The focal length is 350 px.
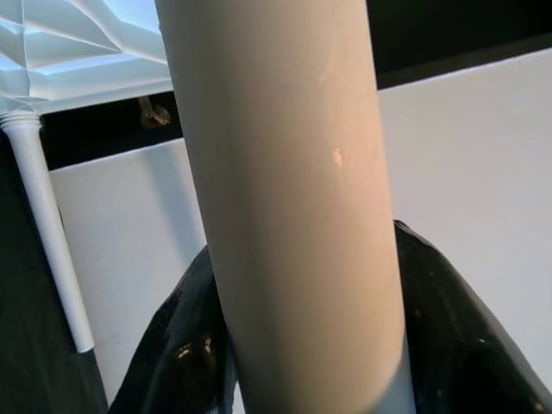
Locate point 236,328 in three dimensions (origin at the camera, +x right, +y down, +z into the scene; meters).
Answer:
(-0.008, 0.024, 0.064)

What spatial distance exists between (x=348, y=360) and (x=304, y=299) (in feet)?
0.044

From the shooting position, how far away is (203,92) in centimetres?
5.8

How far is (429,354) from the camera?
61mm

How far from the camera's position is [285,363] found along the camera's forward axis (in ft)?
0.197

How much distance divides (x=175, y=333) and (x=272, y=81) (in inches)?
1.85

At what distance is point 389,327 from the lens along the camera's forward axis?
0.062 m

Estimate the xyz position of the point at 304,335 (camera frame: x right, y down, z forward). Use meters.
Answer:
(0.004, 0.023, 0.058)

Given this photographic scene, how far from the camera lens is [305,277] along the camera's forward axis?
0.057 metres

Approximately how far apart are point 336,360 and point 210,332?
0.89 inches

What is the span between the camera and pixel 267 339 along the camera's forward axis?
0.199 feet

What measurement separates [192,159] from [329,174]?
0.083 ft

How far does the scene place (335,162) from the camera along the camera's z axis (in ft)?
0.184

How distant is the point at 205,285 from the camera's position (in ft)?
0.228

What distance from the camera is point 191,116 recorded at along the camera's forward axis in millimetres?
61

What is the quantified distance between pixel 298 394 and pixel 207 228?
0.110ft

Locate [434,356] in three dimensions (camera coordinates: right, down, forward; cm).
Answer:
(2.7, 2.7, 6.0)

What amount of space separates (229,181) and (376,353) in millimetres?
39
